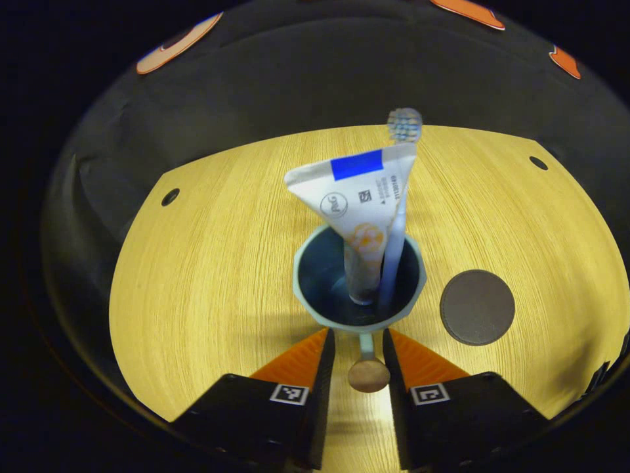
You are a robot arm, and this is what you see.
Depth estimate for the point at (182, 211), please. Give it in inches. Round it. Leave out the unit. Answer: 13
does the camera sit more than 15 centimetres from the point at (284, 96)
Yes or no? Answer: Yes
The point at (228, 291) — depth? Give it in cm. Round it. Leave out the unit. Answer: 22
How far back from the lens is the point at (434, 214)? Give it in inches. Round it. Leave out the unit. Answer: 9
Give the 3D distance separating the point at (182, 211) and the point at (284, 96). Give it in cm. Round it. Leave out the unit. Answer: 31
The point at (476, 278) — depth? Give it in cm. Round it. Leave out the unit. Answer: 16
